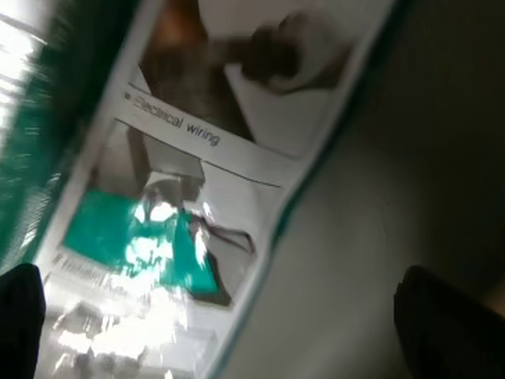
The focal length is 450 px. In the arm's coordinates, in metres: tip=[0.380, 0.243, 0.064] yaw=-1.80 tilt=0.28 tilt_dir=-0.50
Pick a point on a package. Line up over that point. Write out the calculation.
Package: pixel (89, 40)
Going straight down, the gripper lands at: (204, 226)
Gap right in the picture ≈ -0.030 m
Gap up in the picture ≈ 0.052 m
Picture right, in the arm's axes = (cos(yaw), sin(yaw)) = (cos(-1.80), sin(-1.80)) = (-0.227, -0.974)
Picture up, in the arm's axes = (-sin(yaw), cos(yaw)) = (0.974, -0.227)
Move = gap right × picture right + gap up × picture up = -0.030 × (-0.227, -0.974) + 0.052 × (0.974, -0.227) = (0.057, 0.017) m
Goal = tip + move = (0.380, 0.243) + (0.057, 0.017) = (0.437, 0.260) m
Distance to move = √(0.057² + 0.017²) = 0.059 m
Lined up before moving (within 0.02 m)? 0.059 ≥ 0.02, so no
